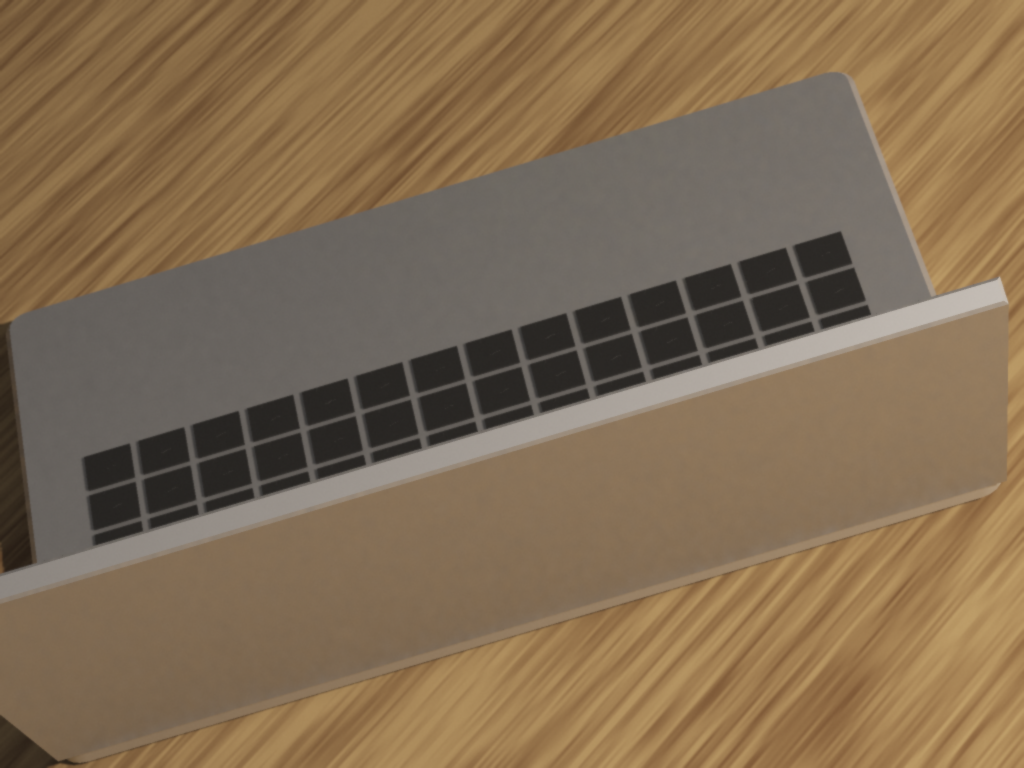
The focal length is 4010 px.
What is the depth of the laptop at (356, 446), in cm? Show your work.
Real size ≈ 30.7 cm
Opposite edges: (30, 543), (929, 277)
Size in the image = √((929 - 30)² + (543 - 277)²) = 938 px
Distance from the camera = focal length · real size / size in the image = 4010 · 30.7 / 938 = 131.2 cm
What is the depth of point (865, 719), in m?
1.193
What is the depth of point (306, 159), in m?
1.441
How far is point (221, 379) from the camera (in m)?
1.350
